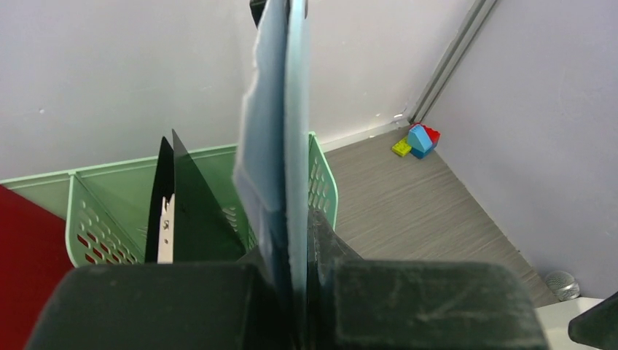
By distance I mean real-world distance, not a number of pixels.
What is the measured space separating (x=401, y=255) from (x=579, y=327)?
1.266ft

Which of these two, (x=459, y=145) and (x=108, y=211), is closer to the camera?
(x=108, y=211)

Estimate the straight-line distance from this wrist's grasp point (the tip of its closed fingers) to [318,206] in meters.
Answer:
0.233

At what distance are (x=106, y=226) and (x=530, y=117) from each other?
0.697 metres

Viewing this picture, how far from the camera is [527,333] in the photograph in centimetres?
3.0

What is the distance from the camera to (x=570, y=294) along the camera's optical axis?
579 mm

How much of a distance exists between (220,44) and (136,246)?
29.8 cm

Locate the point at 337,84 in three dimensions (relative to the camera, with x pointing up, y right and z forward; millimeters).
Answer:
(169, 52, 587)

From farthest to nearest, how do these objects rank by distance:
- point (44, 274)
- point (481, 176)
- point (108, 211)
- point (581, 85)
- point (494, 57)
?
point (481, 176), point (494, 57), point (581, 85), point (108, 211), point (44, 274)

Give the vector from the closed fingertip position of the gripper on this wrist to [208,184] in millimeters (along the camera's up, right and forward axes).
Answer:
(7, -118, 229)

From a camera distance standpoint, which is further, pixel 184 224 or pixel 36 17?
pixel 36 17

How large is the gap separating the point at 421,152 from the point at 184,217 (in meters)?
0.584

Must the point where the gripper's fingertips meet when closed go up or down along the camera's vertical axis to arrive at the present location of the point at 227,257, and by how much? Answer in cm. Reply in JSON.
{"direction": "down", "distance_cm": 8.3}

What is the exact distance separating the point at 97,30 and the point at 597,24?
66.6 centimetres

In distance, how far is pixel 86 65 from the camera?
0.355m

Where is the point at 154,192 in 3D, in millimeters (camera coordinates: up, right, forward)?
(-13, -122, 247)

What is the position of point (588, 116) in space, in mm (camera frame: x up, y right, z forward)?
(95, 451, 503)

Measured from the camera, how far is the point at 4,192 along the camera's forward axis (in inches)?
10.94

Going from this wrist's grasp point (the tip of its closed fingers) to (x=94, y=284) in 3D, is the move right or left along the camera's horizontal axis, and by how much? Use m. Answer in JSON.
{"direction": "left", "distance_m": 0.019}

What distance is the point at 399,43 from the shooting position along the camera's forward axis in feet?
1.879

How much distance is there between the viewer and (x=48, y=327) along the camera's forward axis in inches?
1.19

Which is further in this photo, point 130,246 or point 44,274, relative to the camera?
point 130,246

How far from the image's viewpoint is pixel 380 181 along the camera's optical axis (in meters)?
0.681

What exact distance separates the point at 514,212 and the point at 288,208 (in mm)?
749

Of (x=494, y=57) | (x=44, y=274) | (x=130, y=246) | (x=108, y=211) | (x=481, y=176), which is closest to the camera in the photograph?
(x=44, y=274)

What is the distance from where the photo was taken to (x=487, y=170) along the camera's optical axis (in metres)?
0.690

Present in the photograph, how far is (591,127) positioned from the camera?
1.651ft
